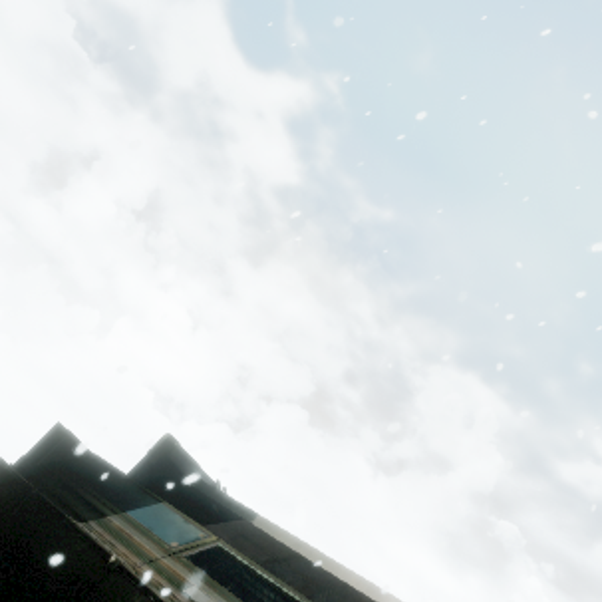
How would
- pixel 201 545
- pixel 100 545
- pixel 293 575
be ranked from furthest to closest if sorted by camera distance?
1. pixel 293 575
2. pixel 201 545
3. pixel 100 545

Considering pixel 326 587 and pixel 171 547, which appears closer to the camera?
pixel 171 547

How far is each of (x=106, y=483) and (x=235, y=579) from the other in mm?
4787

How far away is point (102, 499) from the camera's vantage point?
997 centimetres

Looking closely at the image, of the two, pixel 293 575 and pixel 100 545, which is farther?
pixel 293 575

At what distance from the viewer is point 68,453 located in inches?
445

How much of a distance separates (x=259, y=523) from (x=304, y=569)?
1.77m

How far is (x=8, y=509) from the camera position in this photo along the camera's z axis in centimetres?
964

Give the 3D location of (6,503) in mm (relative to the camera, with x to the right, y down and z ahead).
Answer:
(-4018, 2850, 9754)

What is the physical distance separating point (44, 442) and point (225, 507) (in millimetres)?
3202

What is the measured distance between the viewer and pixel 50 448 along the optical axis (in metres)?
11.1

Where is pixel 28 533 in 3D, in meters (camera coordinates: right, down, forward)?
(-3.47, 3.05, 9.10)

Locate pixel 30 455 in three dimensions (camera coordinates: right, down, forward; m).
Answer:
(-4.15, 2.46, 10.89)

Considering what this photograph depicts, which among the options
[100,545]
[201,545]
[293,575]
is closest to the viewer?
[100,545]

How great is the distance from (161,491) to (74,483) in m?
1.92

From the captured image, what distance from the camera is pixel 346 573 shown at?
33.0ft

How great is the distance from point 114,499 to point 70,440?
1.77 meters

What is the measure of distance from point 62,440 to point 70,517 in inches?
96.4

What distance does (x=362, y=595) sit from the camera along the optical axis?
30.9 ft

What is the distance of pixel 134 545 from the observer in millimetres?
8770

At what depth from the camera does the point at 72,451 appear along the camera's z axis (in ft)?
37.3

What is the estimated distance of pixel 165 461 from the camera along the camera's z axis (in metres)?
12.7
